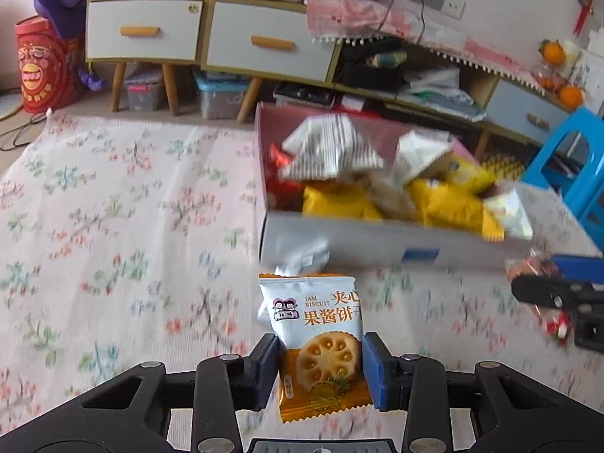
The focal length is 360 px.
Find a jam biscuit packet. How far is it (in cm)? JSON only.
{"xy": [313, 312], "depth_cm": 14.5}
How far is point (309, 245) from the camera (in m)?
0.254
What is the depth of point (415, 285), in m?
0.282
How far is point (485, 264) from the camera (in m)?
0.308
